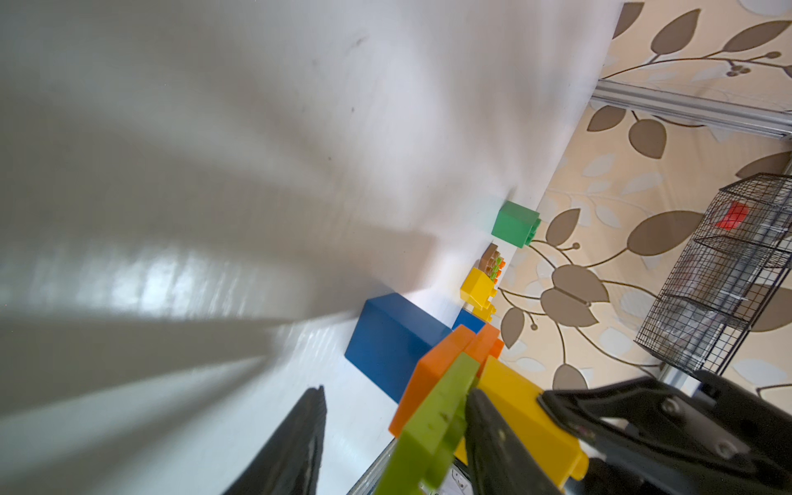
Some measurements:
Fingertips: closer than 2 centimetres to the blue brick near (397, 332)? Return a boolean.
False

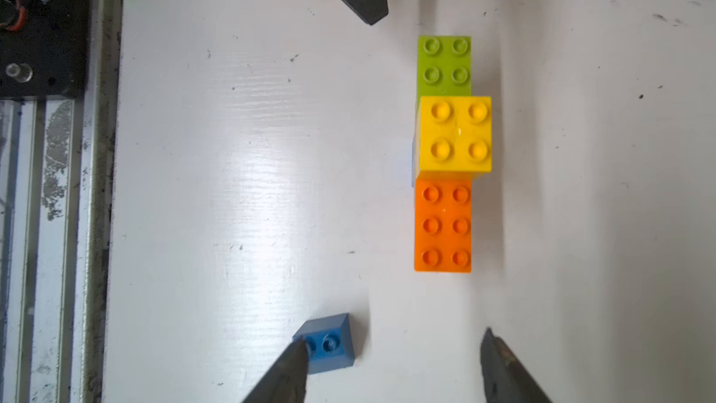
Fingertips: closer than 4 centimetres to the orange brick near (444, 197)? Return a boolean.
False

